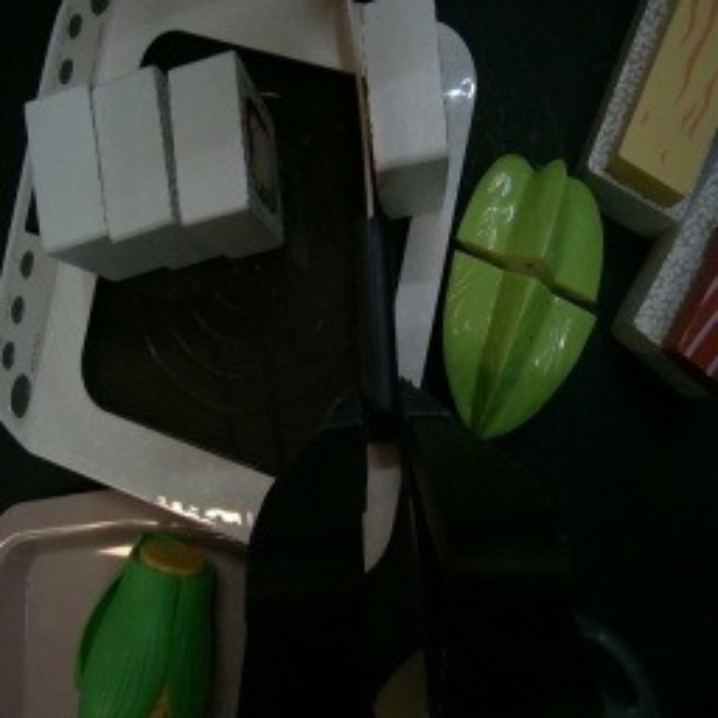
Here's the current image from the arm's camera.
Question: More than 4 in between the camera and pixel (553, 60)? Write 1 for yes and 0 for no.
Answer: 1

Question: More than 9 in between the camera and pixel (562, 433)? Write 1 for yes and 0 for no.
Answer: 0

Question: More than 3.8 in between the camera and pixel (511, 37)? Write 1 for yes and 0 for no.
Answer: 1

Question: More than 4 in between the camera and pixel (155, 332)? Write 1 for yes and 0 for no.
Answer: 1

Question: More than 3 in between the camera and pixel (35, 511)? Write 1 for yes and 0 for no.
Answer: 1

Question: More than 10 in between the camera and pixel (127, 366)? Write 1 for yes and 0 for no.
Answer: 0

